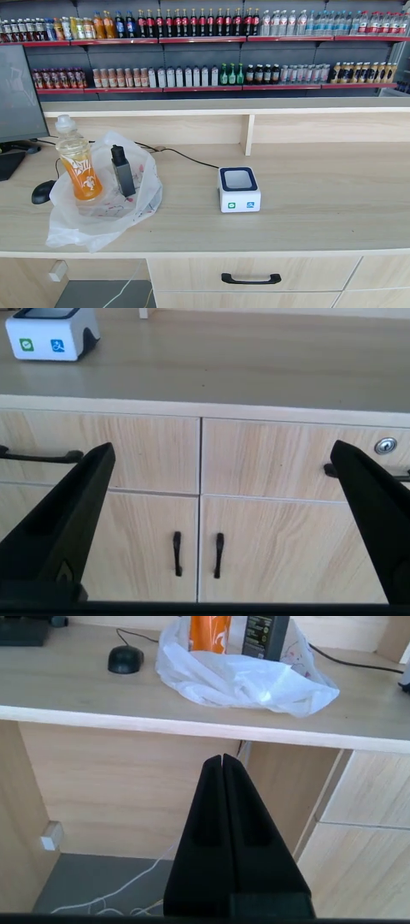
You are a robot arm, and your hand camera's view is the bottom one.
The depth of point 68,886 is 105 cm.
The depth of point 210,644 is 40 cm.
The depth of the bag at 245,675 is 30 cm.
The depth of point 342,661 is 60 cm.
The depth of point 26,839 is 89 cm.
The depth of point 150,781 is 93 cm.
